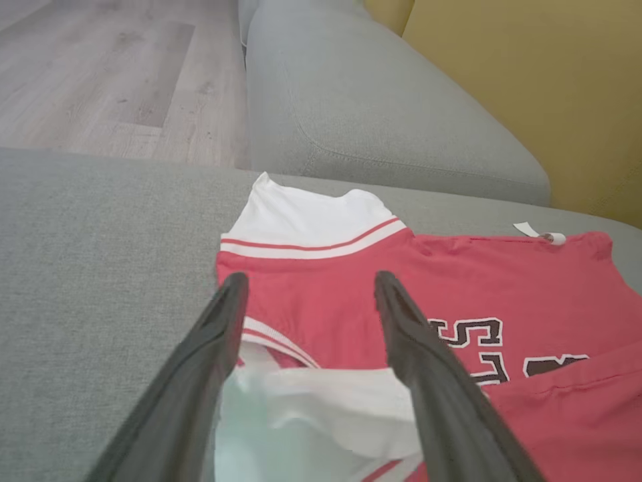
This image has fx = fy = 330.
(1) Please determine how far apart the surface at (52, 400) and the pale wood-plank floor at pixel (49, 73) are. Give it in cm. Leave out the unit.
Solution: 141.6
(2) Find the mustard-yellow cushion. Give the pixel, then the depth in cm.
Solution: (584, 100), 66.5 cm
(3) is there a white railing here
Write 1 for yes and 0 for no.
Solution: 0
